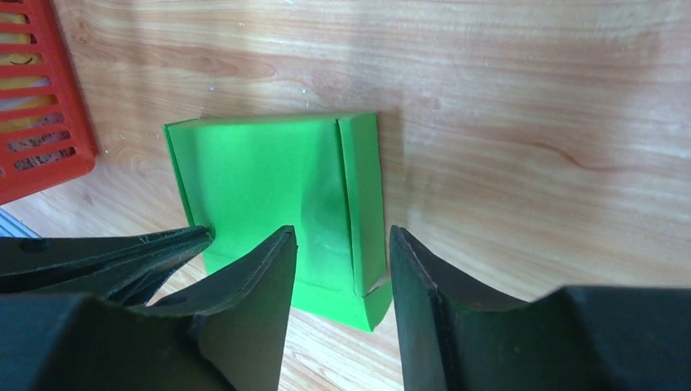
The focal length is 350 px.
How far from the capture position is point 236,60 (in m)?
0.19

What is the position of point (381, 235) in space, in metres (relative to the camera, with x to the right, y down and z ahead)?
(0.019, 0.020, 0.167)

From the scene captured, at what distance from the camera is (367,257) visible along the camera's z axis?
0.16 meters

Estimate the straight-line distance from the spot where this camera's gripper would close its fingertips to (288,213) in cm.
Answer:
2.9

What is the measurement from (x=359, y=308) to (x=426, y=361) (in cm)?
9.1

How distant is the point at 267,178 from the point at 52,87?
232 mm

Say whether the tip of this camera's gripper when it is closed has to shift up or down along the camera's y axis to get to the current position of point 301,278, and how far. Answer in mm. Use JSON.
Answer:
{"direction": "down", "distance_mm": 25}

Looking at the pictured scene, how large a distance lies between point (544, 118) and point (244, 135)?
12.5 cm

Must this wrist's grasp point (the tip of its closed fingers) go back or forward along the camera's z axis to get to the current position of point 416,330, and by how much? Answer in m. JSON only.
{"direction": "back", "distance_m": 0.061}

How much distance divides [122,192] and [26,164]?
0.07 meters

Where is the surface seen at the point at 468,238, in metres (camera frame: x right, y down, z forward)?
(0.055, 0.019, 0.150)

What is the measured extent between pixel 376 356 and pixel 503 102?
0.15 meters

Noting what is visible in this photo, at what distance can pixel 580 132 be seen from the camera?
0.12m

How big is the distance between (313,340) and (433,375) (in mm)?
174

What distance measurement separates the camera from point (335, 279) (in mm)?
166

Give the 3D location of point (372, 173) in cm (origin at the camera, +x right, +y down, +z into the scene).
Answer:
(1.4, -0.9, 15.5)

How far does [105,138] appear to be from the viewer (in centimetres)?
29.6

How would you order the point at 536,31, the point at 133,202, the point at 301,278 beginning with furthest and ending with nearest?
the point at 133,202, the point at 301,278, the point at 536,31

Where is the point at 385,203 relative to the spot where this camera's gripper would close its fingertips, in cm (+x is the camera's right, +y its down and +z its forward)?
(2.6, -1.3, 1.8)

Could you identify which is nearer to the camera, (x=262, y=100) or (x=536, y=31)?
(x=536, y=31)

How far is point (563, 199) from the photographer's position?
12.6cm

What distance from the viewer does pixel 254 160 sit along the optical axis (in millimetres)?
168

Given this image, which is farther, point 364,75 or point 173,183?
point 173,183

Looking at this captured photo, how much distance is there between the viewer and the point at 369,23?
14.3cm

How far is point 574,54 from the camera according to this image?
0.363ft

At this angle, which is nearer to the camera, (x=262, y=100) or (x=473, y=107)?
(x=473, y=107)

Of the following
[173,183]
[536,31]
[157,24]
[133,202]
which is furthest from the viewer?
[133,202]
